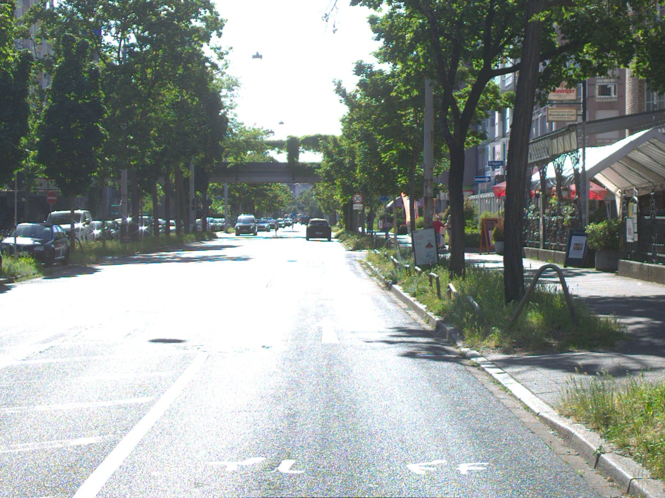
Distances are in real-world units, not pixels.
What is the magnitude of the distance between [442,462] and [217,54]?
6497 cm

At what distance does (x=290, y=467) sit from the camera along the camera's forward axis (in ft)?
29.2

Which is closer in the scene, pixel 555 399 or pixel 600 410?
pixel 600 410

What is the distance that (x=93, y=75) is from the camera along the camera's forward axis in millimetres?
53314

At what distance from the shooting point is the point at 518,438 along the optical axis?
33.7ft

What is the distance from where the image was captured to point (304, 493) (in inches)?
318

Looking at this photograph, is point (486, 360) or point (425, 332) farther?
point (425, 332)

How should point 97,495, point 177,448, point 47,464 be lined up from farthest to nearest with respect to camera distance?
point 177,448
point 47,464
point 97,495

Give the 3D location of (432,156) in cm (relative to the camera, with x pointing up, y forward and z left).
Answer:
(275, 4246, -297)

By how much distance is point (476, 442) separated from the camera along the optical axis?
9956 mm

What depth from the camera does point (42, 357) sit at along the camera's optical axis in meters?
15.8

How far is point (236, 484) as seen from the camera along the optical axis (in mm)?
8319

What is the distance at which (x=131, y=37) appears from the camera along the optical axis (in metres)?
69.8

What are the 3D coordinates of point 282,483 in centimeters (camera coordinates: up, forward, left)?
(-137, 837, 29)

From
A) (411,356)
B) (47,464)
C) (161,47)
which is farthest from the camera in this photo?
(161,47)

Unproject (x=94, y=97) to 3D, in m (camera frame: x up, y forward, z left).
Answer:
(5.61, 53.07, 8.88)

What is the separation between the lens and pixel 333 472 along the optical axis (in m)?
8.73

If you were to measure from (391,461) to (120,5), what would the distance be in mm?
62991

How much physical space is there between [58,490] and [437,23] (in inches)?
941

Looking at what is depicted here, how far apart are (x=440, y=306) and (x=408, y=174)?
2560 cm

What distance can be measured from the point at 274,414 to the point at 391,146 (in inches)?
1490

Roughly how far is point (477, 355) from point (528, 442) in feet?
22.7
